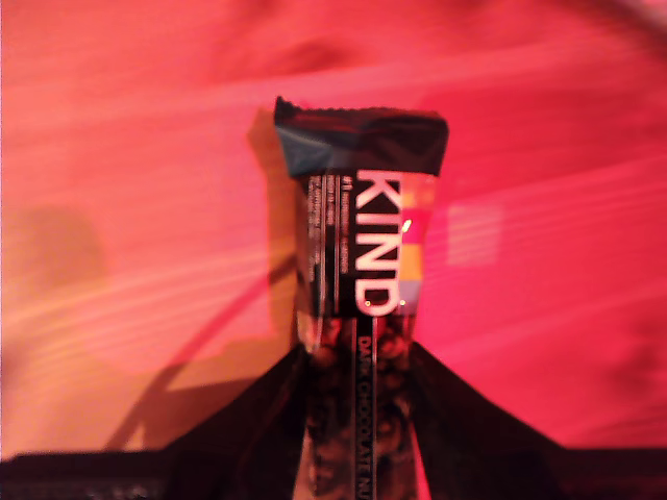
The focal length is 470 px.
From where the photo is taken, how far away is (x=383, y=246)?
0.398ft

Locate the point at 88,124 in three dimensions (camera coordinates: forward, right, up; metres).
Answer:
(0.134, -0.073, 0.038)

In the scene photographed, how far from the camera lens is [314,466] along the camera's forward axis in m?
0.124

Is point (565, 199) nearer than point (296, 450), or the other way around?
point (296, 450)

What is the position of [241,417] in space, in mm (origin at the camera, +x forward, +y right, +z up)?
(91, -20, -30)

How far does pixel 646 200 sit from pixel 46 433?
22.2 centimetres

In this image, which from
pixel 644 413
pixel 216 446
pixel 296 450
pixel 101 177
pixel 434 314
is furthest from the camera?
pixel 644 413

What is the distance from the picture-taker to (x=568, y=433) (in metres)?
0.177

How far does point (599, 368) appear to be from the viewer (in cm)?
18.1

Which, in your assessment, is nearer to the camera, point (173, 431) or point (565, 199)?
point (173, 431)

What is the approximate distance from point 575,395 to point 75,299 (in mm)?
173

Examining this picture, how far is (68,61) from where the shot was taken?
0.434ft

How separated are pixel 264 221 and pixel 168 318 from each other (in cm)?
4.0

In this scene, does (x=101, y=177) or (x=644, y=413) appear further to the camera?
(x=644, y=413)

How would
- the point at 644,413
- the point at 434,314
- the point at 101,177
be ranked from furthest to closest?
the point at 644,413
the point at 434,314
the point at 101,177

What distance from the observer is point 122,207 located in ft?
0.447

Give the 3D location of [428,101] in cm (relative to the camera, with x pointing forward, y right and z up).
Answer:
(16.2, 2.9, 5.4)

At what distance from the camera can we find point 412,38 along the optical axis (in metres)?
0.161

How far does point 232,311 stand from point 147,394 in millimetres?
33

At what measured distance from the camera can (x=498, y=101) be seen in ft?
0.557

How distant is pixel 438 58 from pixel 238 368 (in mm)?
123

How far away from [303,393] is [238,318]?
0.038 m

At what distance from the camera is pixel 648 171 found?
7.40 inches
